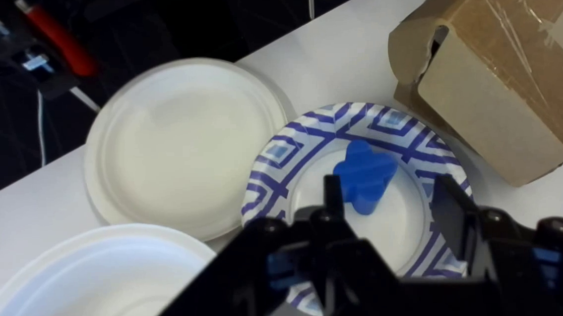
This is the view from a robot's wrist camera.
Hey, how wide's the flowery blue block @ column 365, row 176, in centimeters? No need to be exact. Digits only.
4

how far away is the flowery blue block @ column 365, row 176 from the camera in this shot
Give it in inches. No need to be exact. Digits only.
9

